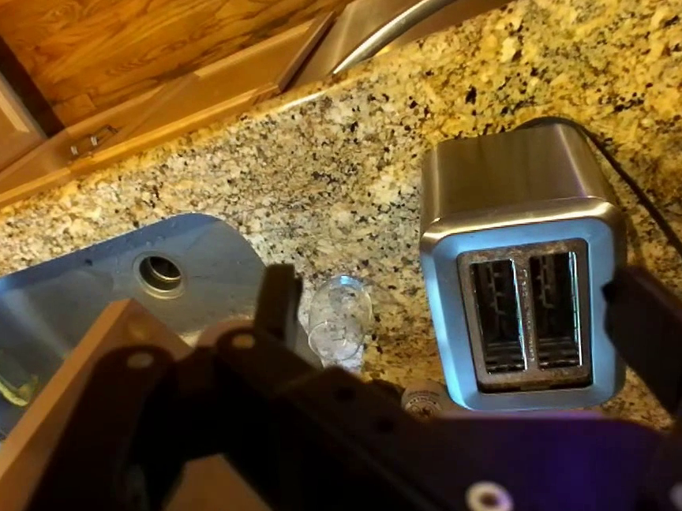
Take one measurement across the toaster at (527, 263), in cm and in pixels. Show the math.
True size: about 18.2 cm
Edges: (422, 268), (624, 260)
Size in pixels = sqrt((624 - 422)^2 + (268 - 260)^2) = 202 px
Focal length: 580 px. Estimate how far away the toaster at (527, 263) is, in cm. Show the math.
Depth = focal length * true size / size in pixels = 580 * 18.2 / 202 = 52.3 cm
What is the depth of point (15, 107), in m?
1.733
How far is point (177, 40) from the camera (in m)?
1.695
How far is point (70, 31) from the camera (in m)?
1.734
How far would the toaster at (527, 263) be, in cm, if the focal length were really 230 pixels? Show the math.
Depth = focal length * true size / size in pixels = 230 * 18.2 / 202 = 20.7 cm
